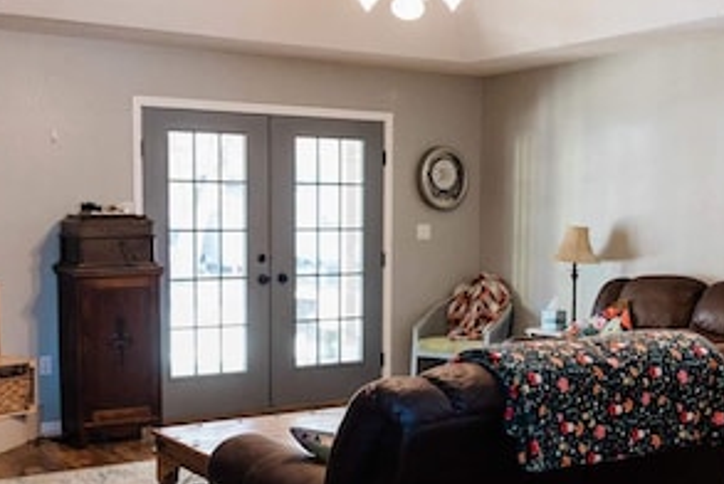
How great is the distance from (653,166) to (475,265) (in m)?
1.91

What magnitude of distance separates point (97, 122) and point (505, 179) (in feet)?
9.99

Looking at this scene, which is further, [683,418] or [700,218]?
[700,218]

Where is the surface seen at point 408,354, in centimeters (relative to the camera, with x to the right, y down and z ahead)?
(36, 86, 788)

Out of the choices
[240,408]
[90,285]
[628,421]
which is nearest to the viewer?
[628,421]

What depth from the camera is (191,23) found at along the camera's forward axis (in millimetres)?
6260

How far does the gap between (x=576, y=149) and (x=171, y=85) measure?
9.01 feet

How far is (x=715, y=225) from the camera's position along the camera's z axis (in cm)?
622

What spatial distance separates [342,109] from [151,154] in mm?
1456

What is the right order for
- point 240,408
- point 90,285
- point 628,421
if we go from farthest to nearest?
point 240,408 > point 90,285 > point 628,421

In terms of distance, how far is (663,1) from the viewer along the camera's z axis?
5823 millimetres

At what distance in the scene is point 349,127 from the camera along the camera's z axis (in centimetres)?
748

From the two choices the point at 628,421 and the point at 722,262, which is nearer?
the point at 628,421

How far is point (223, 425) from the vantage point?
466 centimetres

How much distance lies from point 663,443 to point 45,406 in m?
4.35

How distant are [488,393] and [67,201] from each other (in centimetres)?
426

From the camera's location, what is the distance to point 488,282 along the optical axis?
7.83m

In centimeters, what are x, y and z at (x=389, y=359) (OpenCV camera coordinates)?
(20, 89, 782)

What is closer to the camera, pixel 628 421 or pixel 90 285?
pixel 628 421

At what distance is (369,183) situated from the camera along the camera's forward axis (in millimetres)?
7612

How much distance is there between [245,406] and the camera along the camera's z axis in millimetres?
7145

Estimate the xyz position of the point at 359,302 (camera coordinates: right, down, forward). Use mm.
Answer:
(-18, 448, 7655)

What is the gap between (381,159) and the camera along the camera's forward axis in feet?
25.1
